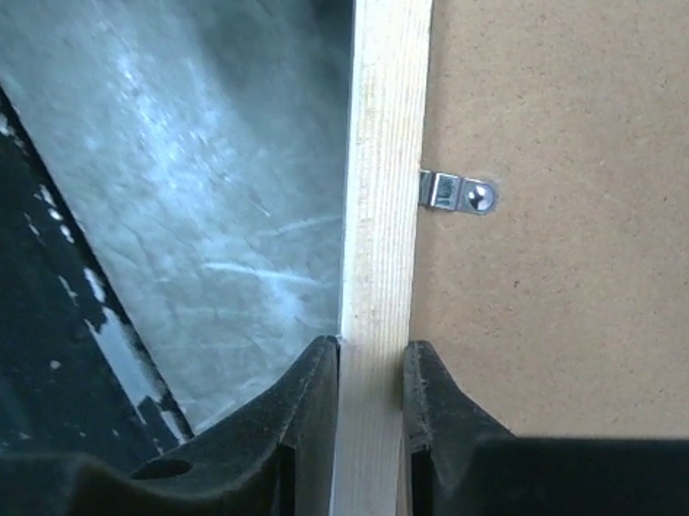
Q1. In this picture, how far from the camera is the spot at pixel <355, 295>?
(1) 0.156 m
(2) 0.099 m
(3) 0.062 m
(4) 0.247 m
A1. (1) 0.156 m

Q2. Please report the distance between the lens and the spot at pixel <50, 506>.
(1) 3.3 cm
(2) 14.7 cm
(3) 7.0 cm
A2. (1) 3.3 cm

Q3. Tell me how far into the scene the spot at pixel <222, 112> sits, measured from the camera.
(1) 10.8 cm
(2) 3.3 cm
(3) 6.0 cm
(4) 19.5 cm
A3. (4) 19.5 cm

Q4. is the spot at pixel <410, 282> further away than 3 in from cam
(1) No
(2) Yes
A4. (2) Yes

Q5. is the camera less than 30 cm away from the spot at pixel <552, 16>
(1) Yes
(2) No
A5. (1) Yes

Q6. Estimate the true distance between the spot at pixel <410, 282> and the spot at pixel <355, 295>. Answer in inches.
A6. 0.6 in

